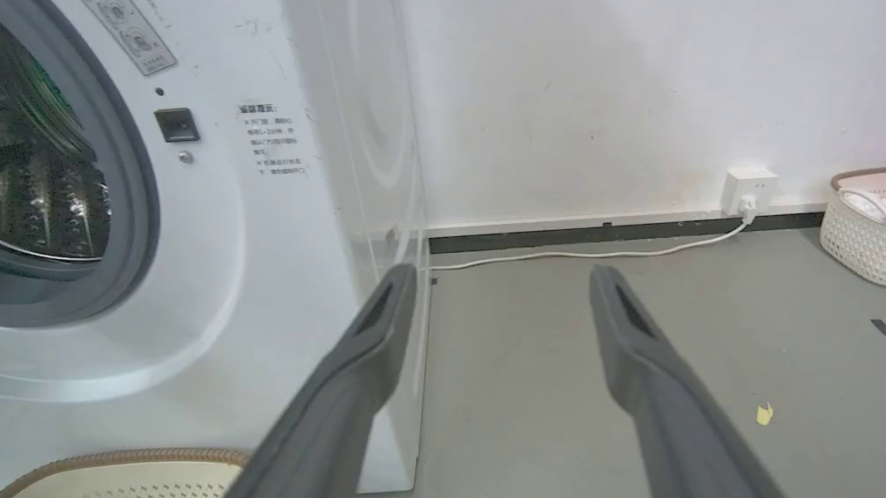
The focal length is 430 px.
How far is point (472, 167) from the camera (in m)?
0.870
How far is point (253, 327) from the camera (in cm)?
35.2
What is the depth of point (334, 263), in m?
0.322
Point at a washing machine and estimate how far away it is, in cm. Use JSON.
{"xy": [178, 186], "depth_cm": 30.2}
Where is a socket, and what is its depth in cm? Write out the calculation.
Pixel: (750, 182)
Opposite edges: (723, 192), (776, 192)
Size in the image = 776 − 723 = 53 px
True size ≈ 11.2 cm
Depth = focal length × true size / size in the image = 430 × 11.2 / 53 = 90.9 cm
